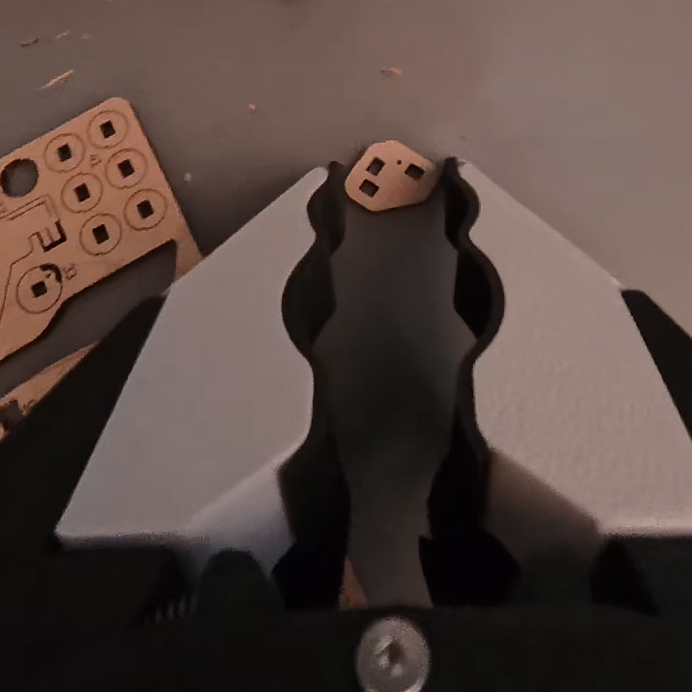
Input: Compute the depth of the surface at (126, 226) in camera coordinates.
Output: Approximately 15.6 centimeters.
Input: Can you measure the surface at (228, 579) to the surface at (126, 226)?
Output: Approximately 11.2 centimeters.
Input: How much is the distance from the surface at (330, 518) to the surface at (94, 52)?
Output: Approximately 13.3 centimeters.
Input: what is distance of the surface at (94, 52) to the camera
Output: Approximately 16.4 centimeters.
